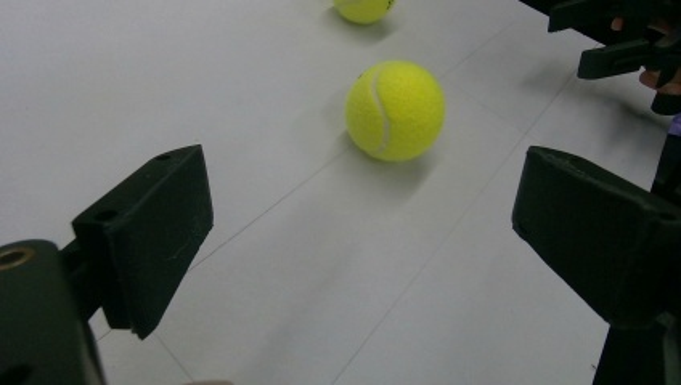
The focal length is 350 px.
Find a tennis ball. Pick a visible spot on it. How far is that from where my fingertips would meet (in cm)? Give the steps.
Where the fingertips would meet: at (355, 177), depth ≈ 10.8 cm
Tennis ball: at (395, 95), depth ≈ 20.6 cm
Forward = object depth - fingertip depth = 20.6 - 10.8 = 9.8 cm
Right of the fingertips ≈ 2.8 cm
Down from the fingertips ≈ -5.3 cm
Straight-line distance = √(forward² + right² + down²) = √(9.8² + 2.8² + (-5.3)²) = 11.5 cm
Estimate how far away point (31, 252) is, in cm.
6.1
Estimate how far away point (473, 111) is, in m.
0.31
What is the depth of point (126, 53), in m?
0.26
